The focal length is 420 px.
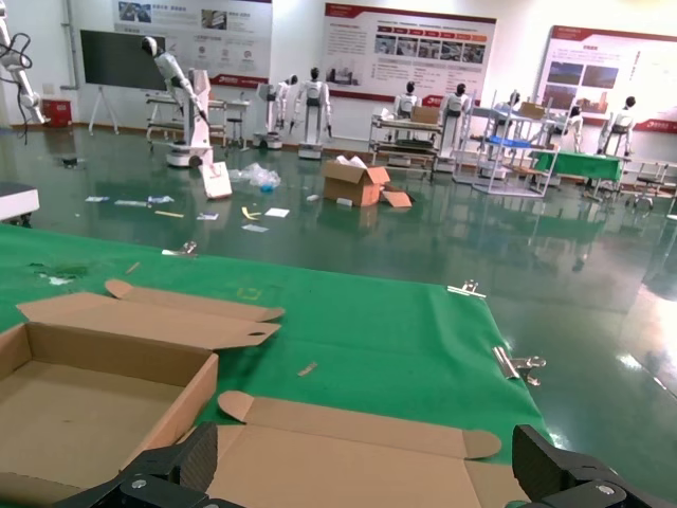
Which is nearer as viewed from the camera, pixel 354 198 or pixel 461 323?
pixel 461 323

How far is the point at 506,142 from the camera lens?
5.681m

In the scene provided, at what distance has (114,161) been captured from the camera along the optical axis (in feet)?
17.590

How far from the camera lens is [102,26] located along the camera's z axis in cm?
637.6

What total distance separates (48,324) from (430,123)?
19.935 ft

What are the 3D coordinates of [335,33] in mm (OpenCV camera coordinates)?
(-71, -3247, 5985)

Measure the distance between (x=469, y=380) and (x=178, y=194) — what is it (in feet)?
14.006

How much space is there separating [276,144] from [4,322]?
6.321 meters

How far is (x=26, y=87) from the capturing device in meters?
2.719

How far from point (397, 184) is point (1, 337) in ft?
18.002

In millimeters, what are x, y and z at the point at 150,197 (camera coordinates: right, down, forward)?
(-1855, -581, 4030)

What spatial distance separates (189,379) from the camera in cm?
48.9

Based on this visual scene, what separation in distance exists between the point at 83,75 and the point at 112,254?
742.1cm

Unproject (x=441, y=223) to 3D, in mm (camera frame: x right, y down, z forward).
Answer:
(1030, -337, 4237)

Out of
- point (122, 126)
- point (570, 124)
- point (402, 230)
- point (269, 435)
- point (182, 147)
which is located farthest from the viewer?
point (122, 126)

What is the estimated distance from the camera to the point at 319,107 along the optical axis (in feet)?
20.376

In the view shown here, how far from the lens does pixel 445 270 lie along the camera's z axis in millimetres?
3095

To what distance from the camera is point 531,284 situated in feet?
9.975

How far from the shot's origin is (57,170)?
15.190 ft

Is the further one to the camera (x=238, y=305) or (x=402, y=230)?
(x=402, y=230)

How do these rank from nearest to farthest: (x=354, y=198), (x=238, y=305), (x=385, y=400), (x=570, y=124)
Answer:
(x=385, y=400), (x=238, y=305), (x=354, y=198), (x=570, y=124)

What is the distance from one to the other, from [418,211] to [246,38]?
3.914 metres

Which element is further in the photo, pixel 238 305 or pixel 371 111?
pixel 371 111
